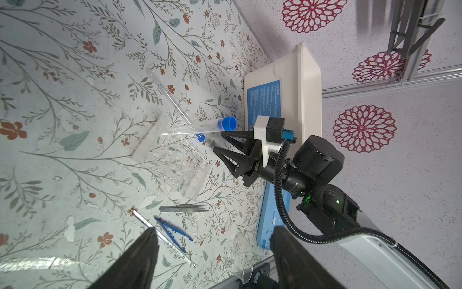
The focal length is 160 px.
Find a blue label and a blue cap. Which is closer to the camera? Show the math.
Blue label: at (263, 95), depth ≈ 44.5 cm
Blue cap: at (228, 121), depth ≈ 18.2 cm
Compare the depths: 18.2 < 44.5
Closer to the camera: blue cap
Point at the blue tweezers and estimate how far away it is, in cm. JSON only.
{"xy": [164, 225], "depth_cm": 29.4}
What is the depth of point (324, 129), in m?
0.814
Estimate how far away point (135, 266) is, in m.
0.068
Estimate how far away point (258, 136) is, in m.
0.275
